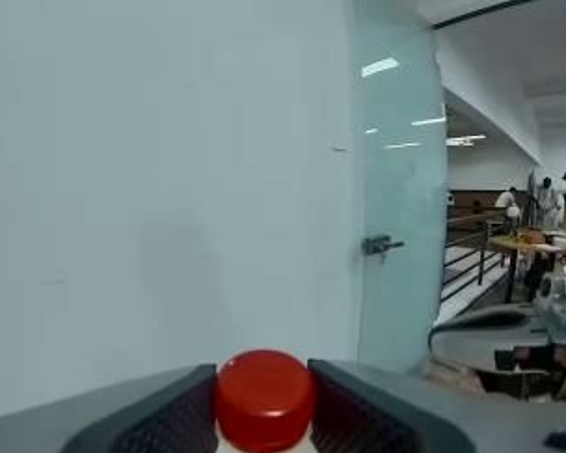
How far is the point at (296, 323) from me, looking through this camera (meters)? 1.138
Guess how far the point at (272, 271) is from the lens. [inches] 40.9
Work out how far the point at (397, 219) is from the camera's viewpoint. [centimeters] 142.5
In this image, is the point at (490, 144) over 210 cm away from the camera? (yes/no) yes
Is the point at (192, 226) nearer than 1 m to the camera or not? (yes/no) yes
